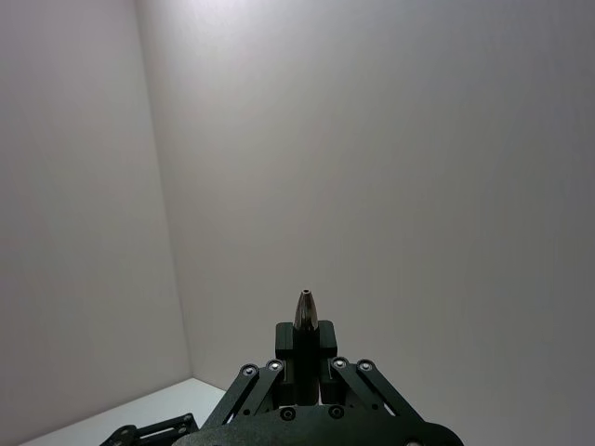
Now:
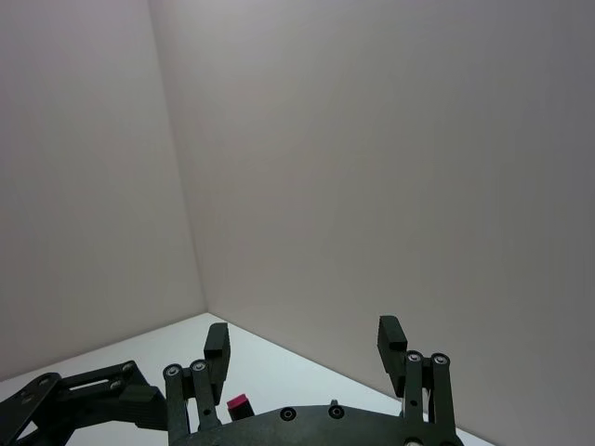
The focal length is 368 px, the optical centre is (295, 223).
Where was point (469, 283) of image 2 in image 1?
[429, 346]
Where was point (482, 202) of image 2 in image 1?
[432, 281]
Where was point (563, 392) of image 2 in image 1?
[505, 433]
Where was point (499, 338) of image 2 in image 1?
[455, 391]
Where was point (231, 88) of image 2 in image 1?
[225, 177]
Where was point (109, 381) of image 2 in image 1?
[175, 428]
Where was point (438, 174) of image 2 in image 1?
[399, 258]
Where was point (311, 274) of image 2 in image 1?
hidden
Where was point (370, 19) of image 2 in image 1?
[342, 140]
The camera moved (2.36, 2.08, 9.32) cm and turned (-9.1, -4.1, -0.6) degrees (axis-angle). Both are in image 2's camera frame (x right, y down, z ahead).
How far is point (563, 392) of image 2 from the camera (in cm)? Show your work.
Same point in image 1: (505, 433)
Lens distortion: small
Corrected for the turn = (505, 433) rotated by (9.1, 4.1, 0.6) degrees = (522, 371)
Parallax in x = 522 - 563 = -41 px
Pixels from centre = 522 - 295 = 227 px
Depth = (focal length · move right - pixels from centre · move ahead) / parallax = (368 · 2.36 - 227 · 9.32) / (-41) = (868.48 - 2115.64) / (-41) = -1247.16 / (-41) = 30.4 cm
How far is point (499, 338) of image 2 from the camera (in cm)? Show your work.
Same point in image 1: (455, 391)
Lens distortion: small
Corrected for the turn = (455, 391) rotated by (9.1, 4.1, 0.6) degrees = (475, 331)
Parallax in x = 475 - 499 = -24 px
Pixels from centre = 475 - 295 = 180 px
Depth = (focal length · move right - pixels from centre · move ahead) / parallax = (368 · 2.36 - 180 · 9.32) / (-24) = (868.48 - 1677.6) / (-24) = -809.12 / (-24) = 33.7 cm
